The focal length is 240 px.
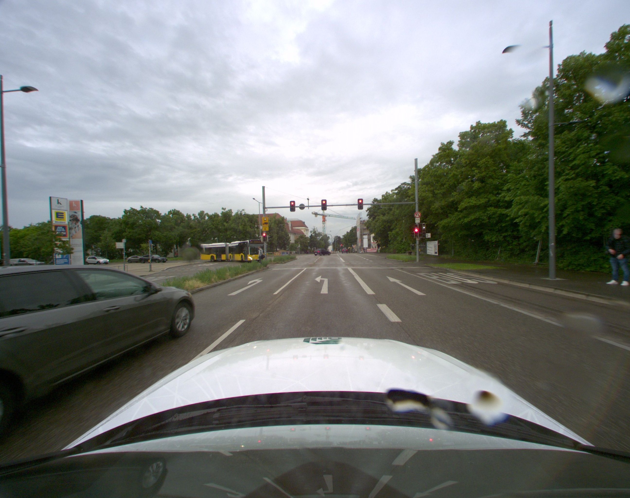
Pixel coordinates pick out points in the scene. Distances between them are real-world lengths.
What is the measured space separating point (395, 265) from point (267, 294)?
14.3 meters

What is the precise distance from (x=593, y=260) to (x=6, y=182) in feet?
92.3

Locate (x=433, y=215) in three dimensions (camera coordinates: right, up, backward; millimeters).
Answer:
(12257, 3469, -25416)

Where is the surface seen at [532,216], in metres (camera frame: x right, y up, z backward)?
(10.98, 1.58, -12.16)

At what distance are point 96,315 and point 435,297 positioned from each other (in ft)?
24.7

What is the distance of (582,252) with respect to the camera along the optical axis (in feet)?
38.6

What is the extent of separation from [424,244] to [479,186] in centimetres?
1576

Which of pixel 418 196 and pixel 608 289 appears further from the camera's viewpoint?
pixel 418 196

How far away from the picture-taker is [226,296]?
7.94m

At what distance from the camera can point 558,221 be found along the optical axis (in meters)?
11.4

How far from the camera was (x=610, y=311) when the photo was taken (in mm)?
5618

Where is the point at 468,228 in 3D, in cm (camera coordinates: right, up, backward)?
(1276, 160, -2019)

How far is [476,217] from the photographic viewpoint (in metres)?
18.1

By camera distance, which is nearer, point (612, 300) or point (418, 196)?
point (612, 300)

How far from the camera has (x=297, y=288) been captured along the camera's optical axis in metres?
9.03

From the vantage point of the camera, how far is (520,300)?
6723 mm

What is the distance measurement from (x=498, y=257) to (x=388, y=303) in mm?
17203

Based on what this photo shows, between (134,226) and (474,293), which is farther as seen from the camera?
(134,226)

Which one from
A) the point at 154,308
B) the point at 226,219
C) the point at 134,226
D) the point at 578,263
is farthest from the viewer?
the point at 226,219

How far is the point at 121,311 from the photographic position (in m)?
3.07

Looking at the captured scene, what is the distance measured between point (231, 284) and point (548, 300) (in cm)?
1149

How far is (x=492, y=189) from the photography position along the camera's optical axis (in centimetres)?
1792

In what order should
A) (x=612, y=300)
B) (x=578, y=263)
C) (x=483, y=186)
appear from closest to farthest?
(x=612, y=300) → (x=578, y=263) → (x=483, y=186)
